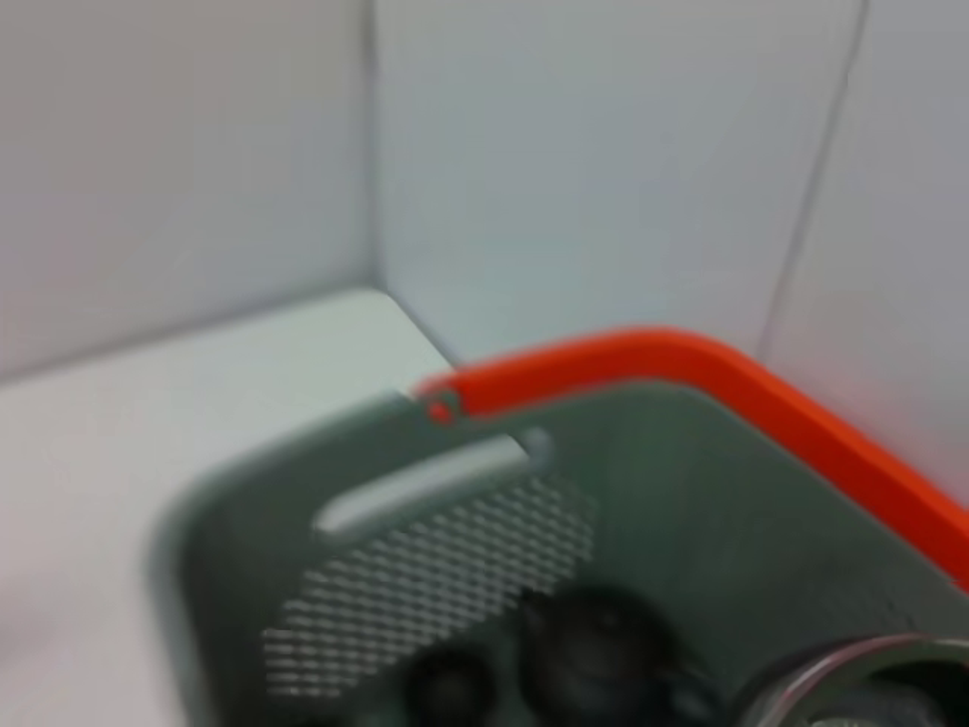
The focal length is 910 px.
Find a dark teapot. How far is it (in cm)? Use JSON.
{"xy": [597, 650], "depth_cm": 44.1}
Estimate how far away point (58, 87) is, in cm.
56.2
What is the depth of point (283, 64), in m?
0.628
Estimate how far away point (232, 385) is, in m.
0.674
